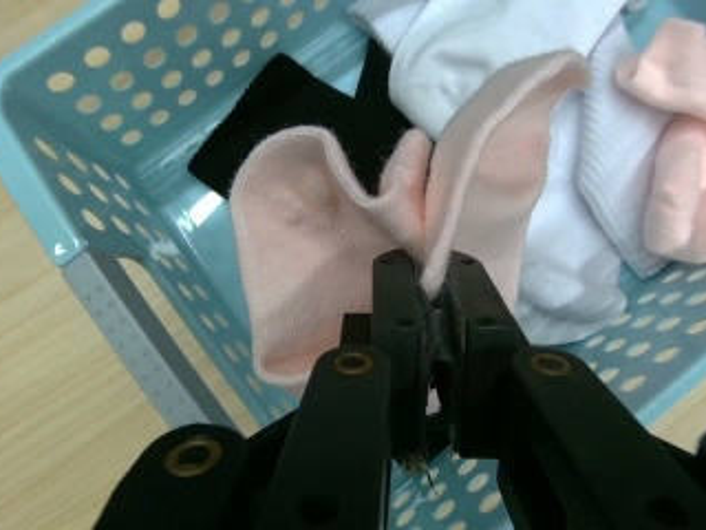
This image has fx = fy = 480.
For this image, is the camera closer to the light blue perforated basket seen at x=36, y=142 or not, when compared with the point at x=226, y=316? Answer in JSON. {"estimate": true}
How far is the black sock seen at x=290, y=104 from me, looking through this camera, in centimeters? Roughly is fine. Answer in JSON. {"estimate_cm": 22}
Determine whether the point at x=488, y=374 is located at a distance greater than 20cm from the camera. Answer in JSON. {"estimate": false}
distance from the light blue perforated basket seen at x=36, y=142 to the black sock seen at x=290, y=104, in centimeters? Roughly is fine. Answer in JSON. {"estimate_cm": 10}
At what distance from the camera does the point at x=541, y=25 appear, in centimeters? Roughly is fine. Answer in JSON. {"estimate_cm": 20}
